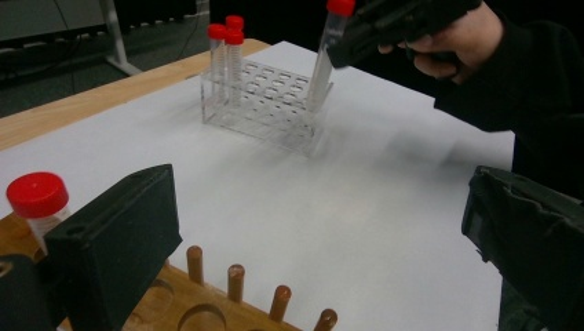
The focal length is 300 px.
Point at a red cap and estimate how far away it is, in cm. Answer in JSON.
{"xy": [37, 195], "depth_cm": 13.3}
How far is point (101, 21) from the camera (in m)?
1.561
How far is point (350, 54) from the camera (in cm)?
25.4
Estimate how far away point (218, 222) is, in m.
0.294
